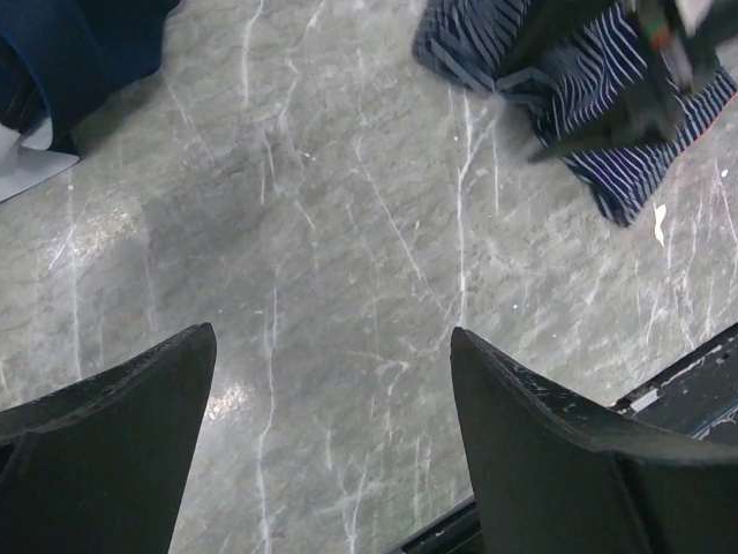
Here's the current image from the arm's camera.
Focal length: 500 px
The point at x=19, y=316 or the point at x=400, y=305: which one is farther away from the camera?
point at x=400, y=305

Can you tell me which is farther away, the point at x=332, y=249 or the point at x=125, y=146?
point at x=332, y=249

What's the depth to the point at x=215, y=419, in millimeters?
290

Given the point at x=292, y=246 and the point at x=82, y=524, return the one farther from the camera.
point at x=292, y=246

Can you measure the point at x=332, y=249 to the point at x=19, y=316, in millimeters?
172

